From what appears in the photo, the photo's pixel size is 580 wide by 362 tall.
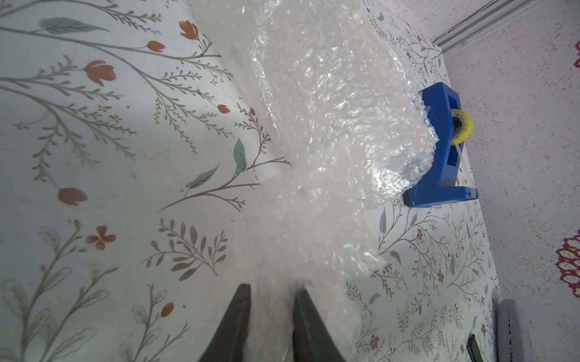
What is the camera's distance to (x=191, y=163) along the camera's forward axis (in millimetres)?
141

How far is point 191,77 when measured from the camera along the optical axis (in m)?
0.150

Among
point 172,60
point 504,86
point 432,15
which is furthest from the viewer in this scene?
point 504,86

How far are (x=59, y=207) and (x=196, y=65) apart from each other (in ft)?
0.389

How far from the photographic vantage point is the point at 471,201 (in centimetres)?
37.9

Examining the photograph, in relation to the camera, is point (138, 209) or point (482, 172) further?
point (482, 172)

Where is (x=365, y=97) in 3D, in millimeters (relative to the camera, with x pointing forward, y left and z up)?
(130, -58, 50)

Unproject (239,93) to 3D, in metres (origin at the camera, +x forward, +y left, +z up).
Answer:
(0.167, 0.031, 0.066)

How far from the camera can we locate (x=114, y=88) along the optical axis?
12.5cm

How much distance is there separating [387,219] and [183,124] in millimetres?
236

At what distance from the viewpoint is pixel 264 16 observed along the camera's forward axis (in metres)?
0.127

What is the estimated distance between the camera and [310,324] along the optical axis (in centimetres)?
6.8

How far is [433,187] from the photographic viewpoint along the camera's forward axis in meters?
0.259

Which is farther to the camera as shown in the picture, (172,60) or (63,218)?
(172,60)

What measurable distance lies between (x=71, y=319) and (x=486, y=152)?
2.496 feet

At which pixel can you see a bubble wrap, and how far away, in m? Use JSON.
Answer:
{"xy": [329, 109], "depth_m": 0.132}

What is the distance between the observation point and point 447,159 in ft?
0.911

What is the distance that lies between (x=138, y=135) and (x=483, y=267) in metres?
0.541

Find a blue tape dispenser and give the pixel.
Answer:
(439,150)
